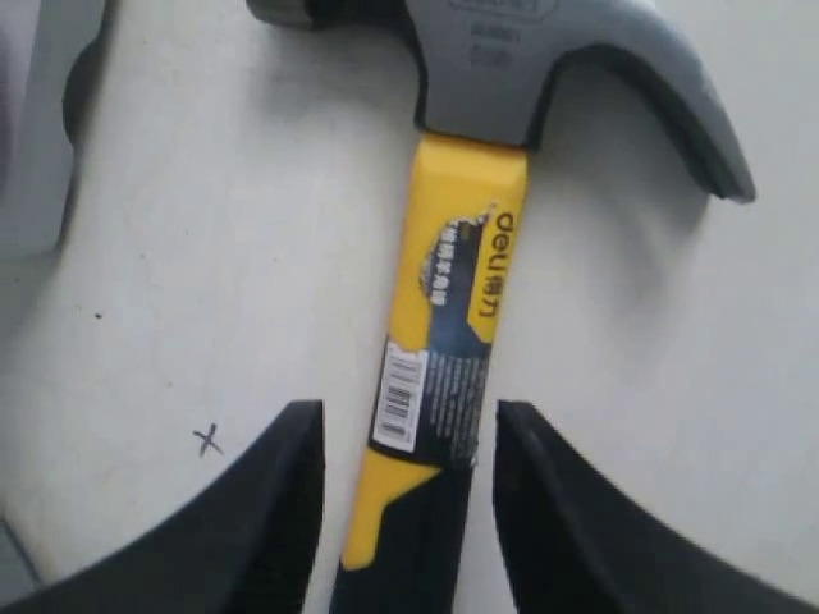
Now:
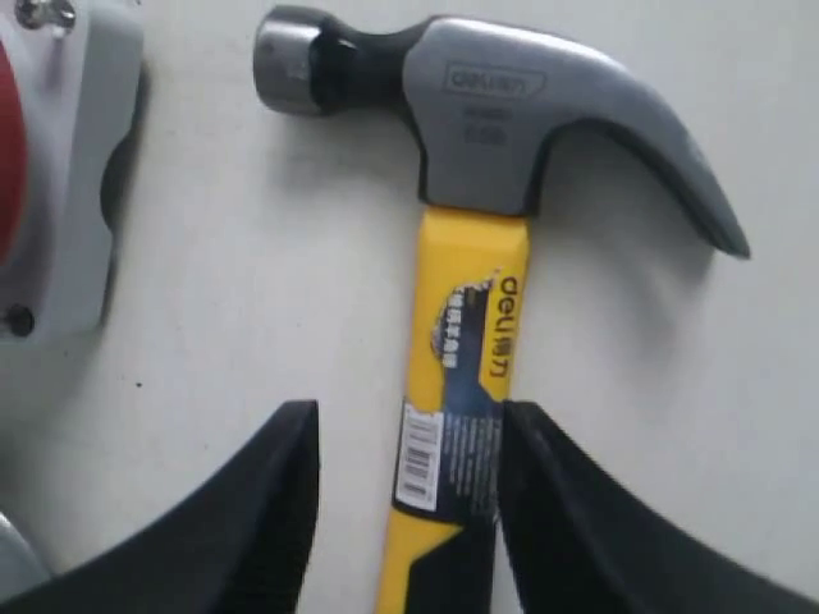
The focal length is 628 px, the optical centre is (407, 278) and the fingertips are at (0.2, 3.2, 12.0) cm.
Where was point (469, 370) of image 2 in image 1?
[457, 308]
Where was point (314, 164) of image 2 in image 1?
[301, 83]
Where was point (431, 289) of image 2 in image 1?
[423, 222]
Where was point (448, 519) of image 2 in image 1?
[426, 462]
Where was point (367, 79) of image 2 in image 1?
out of view
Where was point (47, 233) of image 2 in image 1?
[6, 137]
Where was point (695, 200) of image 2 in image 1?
[705, 141]
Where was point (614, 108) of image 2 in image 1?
[629, 34]
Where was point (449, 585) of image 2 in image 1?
[423, 527]
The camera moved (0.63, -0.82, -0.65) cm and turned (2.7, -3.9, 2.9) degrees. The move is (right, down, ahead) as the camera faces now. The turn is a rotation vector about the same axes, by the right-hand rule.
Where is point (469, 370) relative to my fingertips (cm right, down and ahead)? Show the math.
Match in image 1: (457, 308)
Lens distortion: small
Without the rotation = (457, 308) rotated by (-2.7, 3.9, -2.9) degrees = (503, 334)
Shift in y = 334 − 370 = -36 px
Pixels from centre = 334 − 278 = 56 px
Depth = (focal length × move down − pixels from centre × move ahead) ÷ shift = (628 × (-0.82) − 56 × (-0.65)) ÷ (-36) = (-514.96 − (-36.4)) ÷ (-36) = -478.56 ÷ (-36) = 13.3 cm
Right of the camera = (x − centre x) × depth ÷ focal length = (469 − 407) × 13.3 ÷ 628 = 1.3 cm
Down from the camera = (y − centre y) × depth ÷ focal length = (370 − 278) × 13.3 ÷ 628 = 1.9 cm
Offset = (right, down, depth) − fingertips = (1.3, 1.9, 13.3) − (0.2, 3.2, 12.0) = (1.1, -1.3, 1.3) cm
If I closed now, would that point be between the fingertips? no
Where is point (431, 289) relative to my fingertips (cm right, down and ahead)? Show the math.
Match in image 1: (423, 222)
Lens distortion: small
Without the rotation = (423, 222) rotated by (-2.7, 3.9, -2.9) degrees = (464, 250)
Shift in y = 250 − 289 = -39 px
Pixels from centre = 250 − 278 = -28 px
Depth = (focal length × move down − pixels from centre × move ahead) ÷ shift = (628 × (-0.82) − (-28) × (-0.65)) ÷ (-39) = (-514.96 − 18.2) ÷ (-39) = -533.16 ÷ (-39) = 13.7 cm
Right of the camera = (x − centre x) × depth ÷ focal length = (431 − 407) × 13.7 ÷ 628 = 0.5 cm
Down from the camera = (y − centre y) × depth ÷ focal length = (289 − 278) × 13.7 ÷ 628 = 0.2 cm
Offset = (right, down, depth) − fingertips = (0.5, 0.2, 13.7) − (0.2, 3.2, 12.0) = (0.3, -3.0, 1.7) cm
If I closed now, would that point be between the fingertips? no
